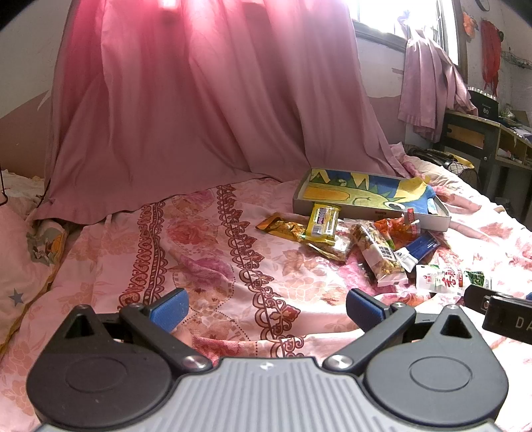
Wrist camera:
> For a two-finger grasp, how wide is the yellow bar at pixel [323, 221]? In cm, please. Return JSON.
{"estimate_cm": 5.3}
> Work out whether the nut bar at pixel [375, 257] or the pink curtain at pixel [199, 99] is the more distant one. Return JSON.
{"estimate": "pink curtain"}
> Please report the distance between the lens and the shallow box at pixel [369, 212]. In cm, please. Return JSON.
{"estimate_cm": 47.6}
